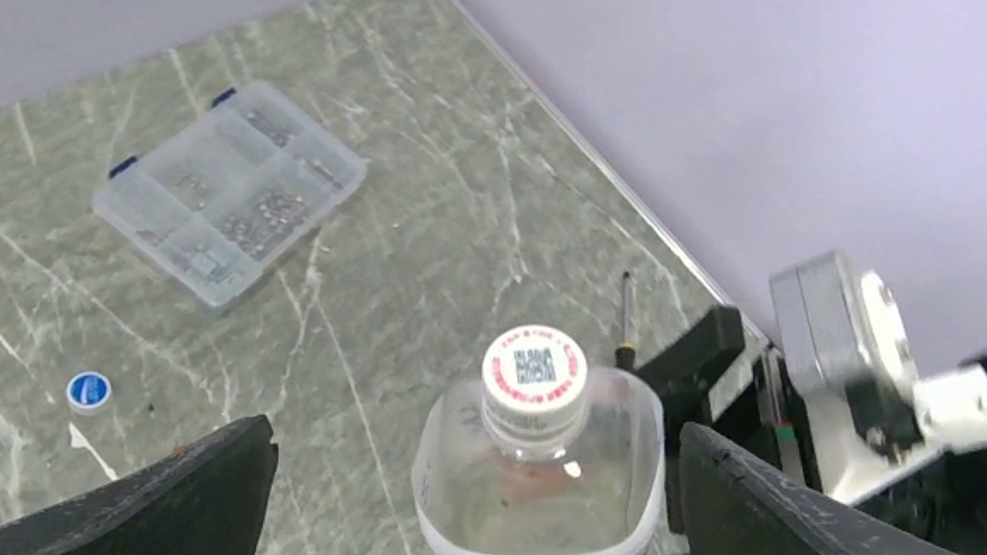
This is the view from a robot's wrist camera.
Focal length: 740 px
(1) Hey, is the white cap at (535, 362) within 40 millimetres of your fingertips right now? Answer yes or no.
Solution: No
